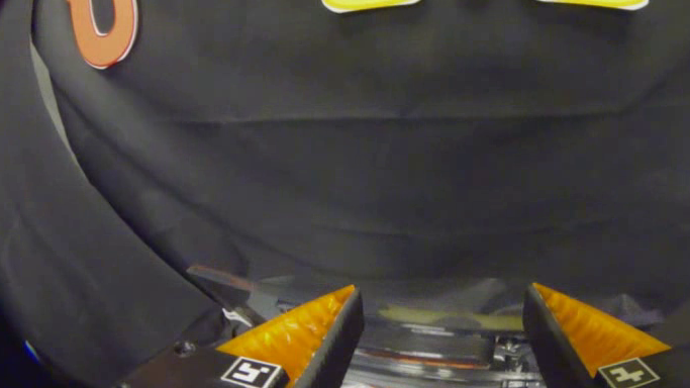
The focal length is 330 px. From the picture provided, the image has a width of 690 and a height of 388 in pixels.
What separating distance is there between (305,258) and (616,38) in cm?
87.0

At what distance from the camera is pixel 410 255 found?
2.460 feet

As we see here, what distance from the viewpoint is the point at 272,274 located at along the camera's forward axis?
1.057 m

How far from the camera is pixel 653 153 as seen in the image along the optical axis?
1.090ft

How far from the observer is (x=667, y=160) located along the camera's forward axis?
0.331 m

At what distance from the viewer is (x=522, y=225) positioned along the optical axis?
552mm

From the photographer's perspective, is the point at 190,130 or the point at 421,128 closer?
the point at 421,128

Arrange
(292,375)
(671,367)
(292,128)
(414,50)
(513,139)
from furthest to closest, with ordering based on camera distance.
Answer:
(292,128)
(513,139)
(414,50)
(292,375)
(671,367)

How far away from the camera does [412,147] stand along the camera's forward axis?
0.451 meters

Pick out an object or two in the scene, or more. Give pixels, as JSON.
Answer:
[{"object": "raised lid", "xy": [440, 337]}]

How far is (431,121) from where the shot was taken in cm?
40.4

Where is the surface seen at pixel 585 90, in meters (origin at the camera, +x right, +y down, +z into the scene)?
(0.283, -0.144, 0.295)

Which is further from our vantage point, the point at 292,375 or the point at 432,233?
the point at 432,233

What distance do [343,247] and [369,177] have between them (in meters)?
0.305

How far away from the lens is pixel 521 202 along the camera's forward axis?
0.498m

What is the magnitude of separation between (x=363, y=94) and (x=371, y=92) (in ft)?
0.037

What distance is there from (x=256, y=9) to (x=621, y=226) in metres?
0.784

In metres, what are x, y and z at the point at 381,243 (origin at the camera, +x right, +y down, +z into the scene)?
(0.077, 0.125, 0.719)
